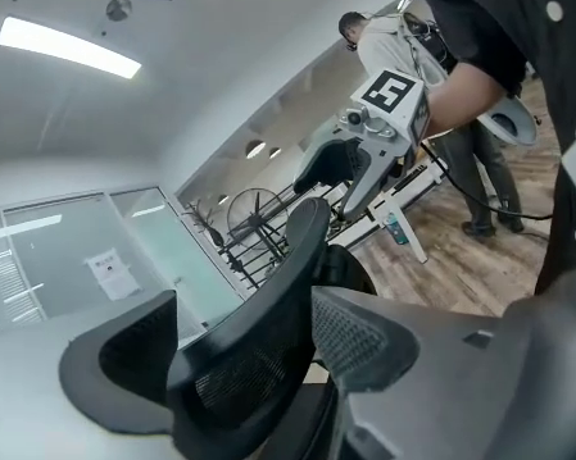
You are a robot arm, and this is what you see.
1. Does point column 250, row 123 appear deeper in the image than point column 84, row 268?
yep
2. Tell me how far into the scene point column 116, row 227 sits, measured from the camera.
1.52 metres
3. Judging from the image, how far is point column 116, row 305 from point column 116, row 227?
0.82 metres
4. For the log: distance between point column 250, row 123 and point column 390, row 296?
2.50 metres
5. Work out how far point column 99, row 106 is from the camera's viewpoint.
1.40 metres
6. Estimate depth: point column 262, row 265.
2.81 metres
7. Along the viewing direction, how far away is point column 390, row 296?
1.47 metres
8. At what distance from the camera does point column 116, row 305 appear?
1.21 metres
